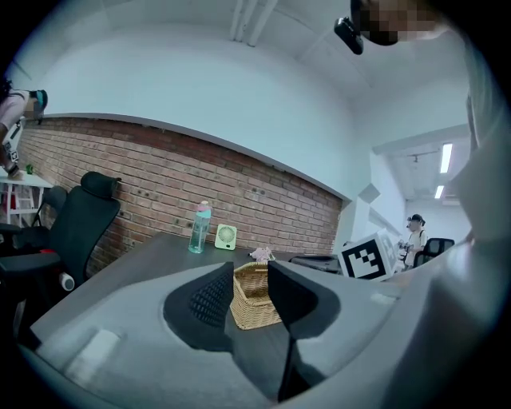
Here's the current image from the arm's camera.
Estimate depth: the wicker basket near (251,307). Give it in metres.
0.217
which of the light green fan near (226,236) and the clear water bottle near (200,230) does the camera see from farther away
light green fan
